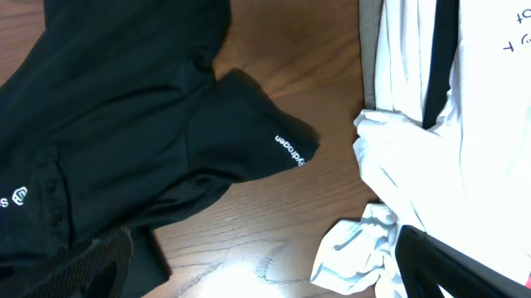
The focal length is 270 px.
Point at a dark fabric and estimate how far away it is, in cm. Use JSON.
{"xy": [449, 31], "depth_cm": 31.2}
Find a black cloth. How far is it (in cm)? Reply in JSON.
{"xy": [133, 136], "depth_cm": 35.0}
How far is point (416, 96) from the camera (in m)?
0.310
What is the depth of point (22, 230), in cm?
34.7
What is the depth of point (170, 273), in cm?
33.8
